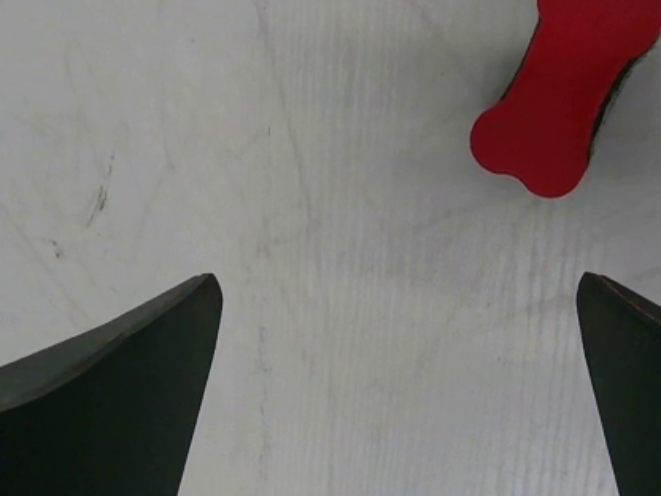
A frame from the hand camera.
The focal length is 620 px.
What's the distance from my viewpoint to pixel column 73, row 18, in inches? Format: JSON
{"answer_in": 11.7}
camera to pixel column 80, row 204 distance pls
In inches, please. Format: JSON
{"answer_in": 12.9}
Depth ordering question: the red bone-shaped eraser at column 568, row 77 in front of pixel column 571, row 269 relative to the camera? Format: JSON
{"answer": true}
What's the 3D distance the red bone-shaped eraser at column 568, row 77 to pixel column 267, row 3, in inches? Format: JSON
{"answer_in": 4.9}
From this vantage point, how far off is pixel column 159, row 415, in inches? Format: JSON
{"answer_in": 4.8}
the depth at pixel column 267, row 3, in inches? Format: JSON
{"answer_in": 9.7}
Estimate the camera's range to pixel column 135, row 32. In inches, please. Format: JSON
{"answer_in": 11.1}
